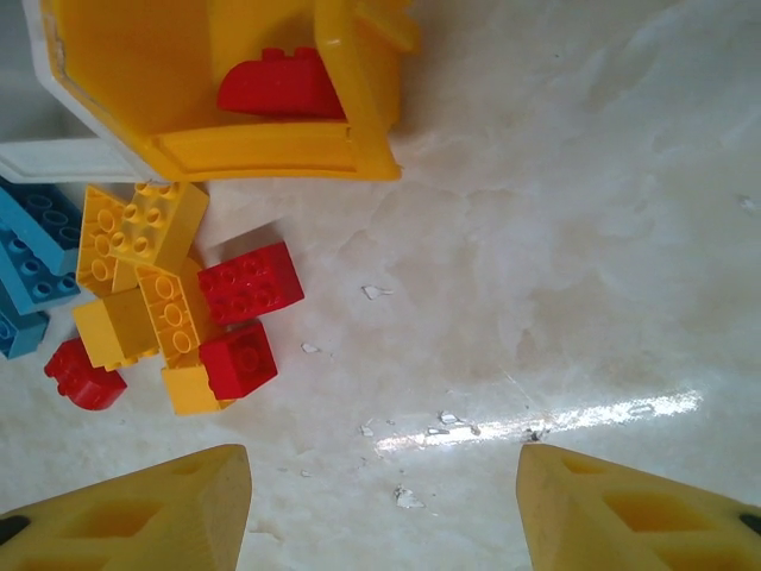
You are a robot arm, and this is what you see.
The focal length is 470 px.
Is the gripper more to the left than the orange-yellow brick at (162, 217) is?
(A) Yes (B) No
Answer: B
Would a 0.08 meters advance of the TCP along its approach vector fall short of the orange-yellow brick at (162, 217)?
(A) Yes (B) No
Answer: A
How far above or below the gripper's pointing line is the orange-yellow brick at (162, 217) in the wrist camera image? I need it in meters.
Answer: 0.004 meters up.
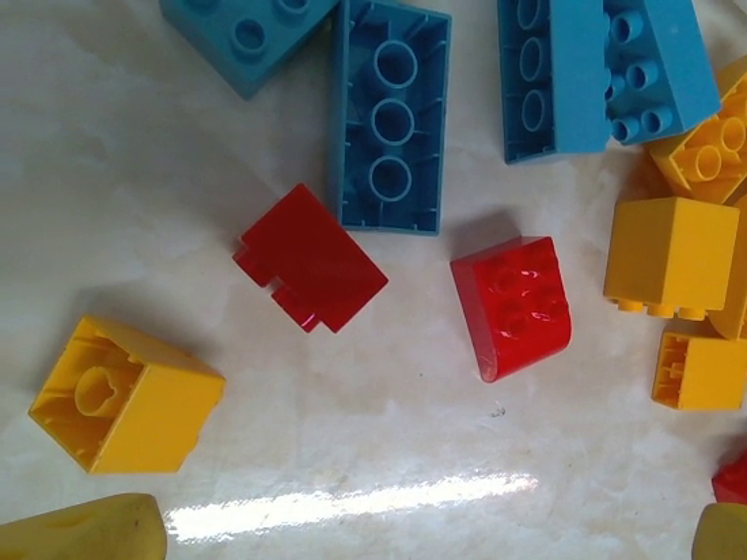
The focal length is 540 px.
Is the gripper more to the left than the yellow brick at (125, 401) is?
(A) No (B) Yes
Answer: A
Would a 0.2 meters advance of the TCP along its approach vector fall short of the blue brick at (390, 46)?
(A) No (B) Yes
Answer: A
How far above or below the gripper's pointing line is the blue brick at (390, 46) in the wrist camera image?
(A) 0.078 meters up (B) 0.078 meters down
Answer: A
